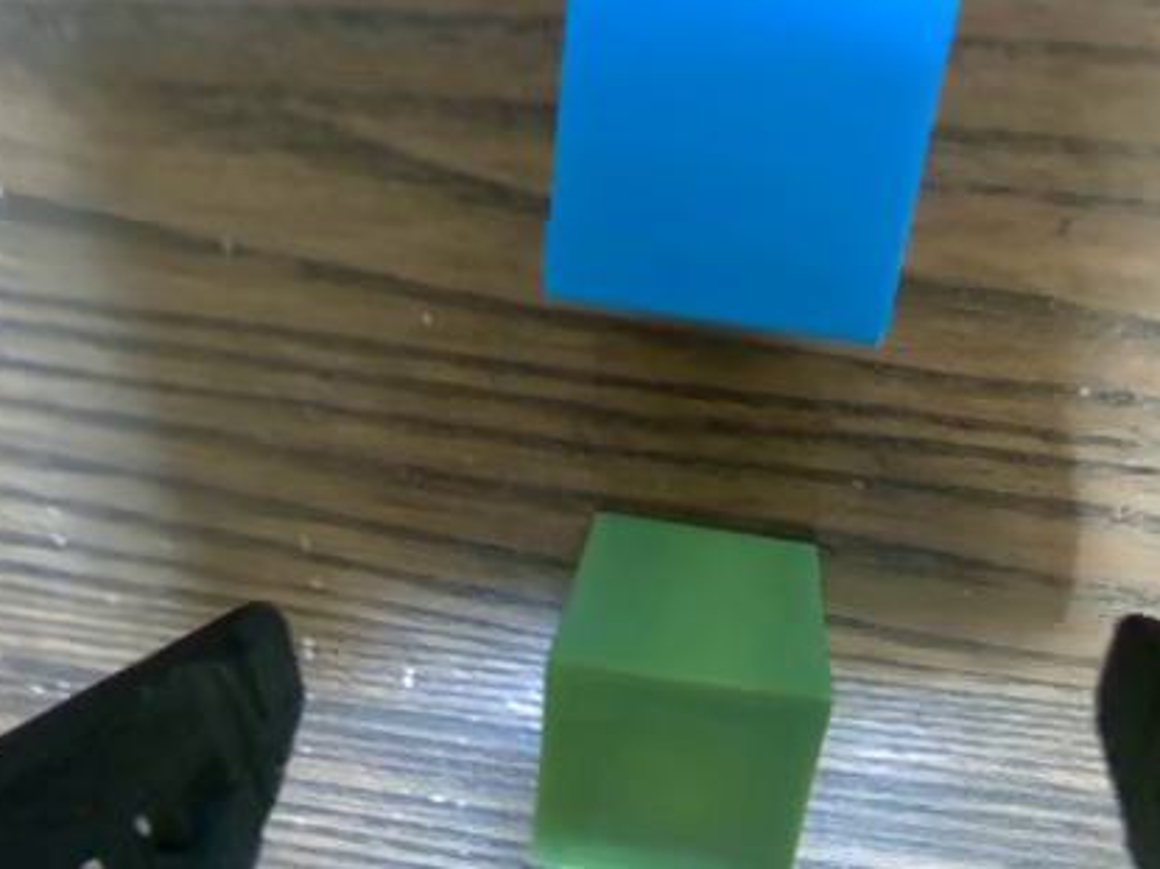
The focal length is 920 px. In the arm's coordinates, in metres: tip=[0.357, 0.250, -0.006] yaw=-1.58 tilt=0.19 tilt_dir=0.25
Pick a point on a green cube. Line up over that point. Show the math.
Green cube: pixel (683, 699)
Where the gripper would land: (694, 656)
Error right in the image ≈ 0.000 m
Error up in the image ≈ 0.007 m, ignoring height (the point only appears below the landing spot because of the viewpoint)
Image right, in the arm's axes = (cos(yaw), sin(yaw)) = (cos(-1.58), sin(-1.58)) = (-0.009, -1.000)
Image up, in the arm's axes = (-sin(yaw), cos(yaw)) = (1.000, -0.009)
Move = error right · image right + error up · image up = 0.000 · (-0.009, -1.000) + 0.007 · (1.000, -0.009) = (0.007, 0.000) m
New position = tip + move = (0.357, 0.250) + (0.007, 0.000) = (0.364, 0.250) m
Length of the move = √(0.007² + 0.000²) = 0.007 m
Lined up before moving (within 0.02 m)? 0.007 < 0.02, so yes
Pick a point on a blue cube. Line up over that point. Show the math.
Blue cube: pixel (753, 129)
Where the gripper would land: (694, 656)
Error right in the image ≈ 0.004 m
Error up in the image ≈ 0.057 m
Image right, in the arm's axes = (cos(yaw), sin(yaw)) = (cos(-1.58), sin(-1.58)) = (-0.009, -1.000)
Image up, in the arm's axes = (-sin(yaw), cos(yaw)) = (1.000, -0.009)
Move = error right · image right + error up · image up = 0.004 · (-0.009, -1.000) + 0.057 · (1.000, -0.009) = (0.057, -0.005) m
New position = tip + move = (0.357, 0.250) + (0.057, -0.005) = (0.414, 0.245) m
Length of the move = √(0.057² + (-0.005)²) = 0.057 m
Lined up before moving (within 0.02 m)? 0.057 ≥ 0.02, so no
